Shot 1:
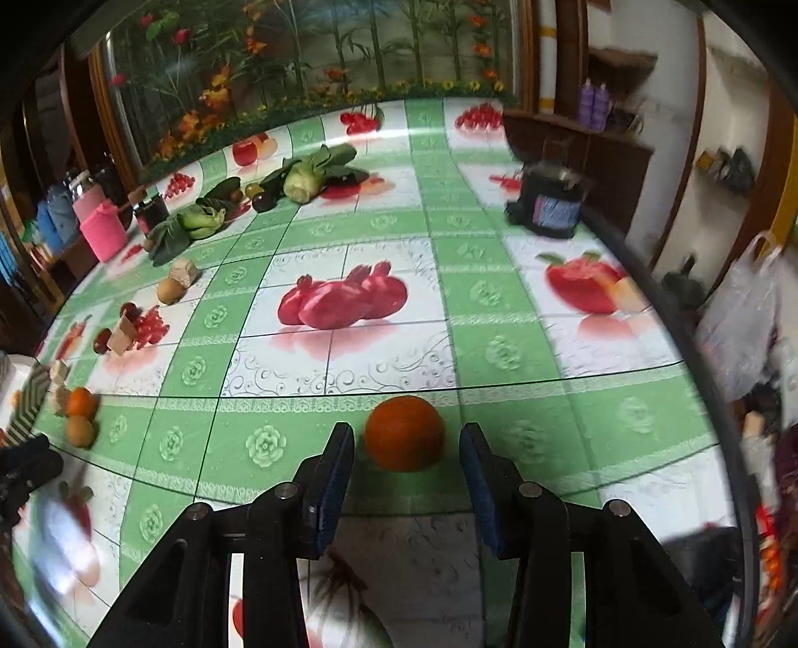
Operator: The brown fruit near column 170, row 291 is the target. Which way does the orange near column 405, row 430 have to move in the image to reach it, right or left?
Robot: Left.
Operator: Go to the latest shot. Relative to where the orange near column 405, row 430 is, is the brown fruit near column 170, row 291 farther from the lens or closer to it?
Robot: Farther.
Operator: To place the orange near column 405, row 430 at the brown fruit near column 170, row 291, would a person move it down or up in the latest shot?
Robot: Up.
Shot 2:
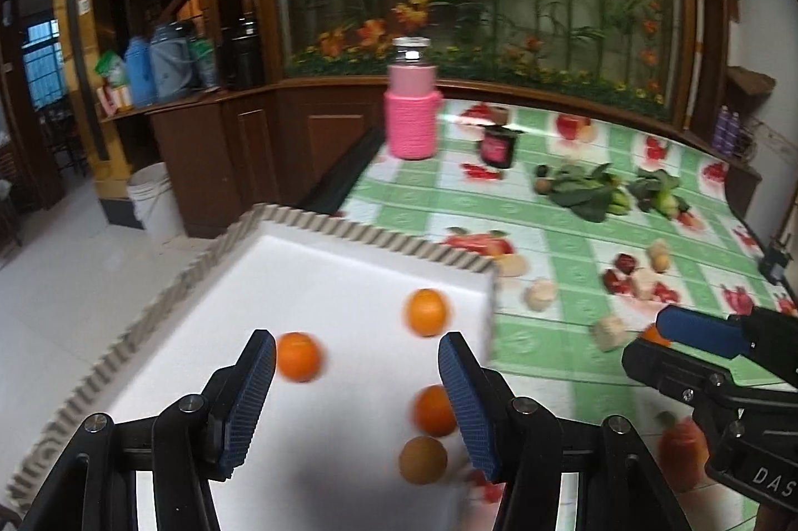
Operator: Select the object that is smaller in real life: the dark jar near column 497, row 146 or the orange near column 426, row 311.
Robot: The orange.
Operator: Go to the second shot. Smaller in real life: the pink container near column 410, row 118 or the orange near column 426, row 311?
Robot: The orange.
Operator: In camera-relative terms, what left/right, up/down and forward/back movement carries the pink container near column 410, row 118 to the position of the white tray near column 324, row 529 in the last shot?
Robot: 95 mm left / 343 mm down / 326 mm back.
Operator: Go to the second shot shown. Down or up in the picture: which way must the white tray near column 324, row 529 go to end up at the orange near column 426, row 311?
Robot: Up.
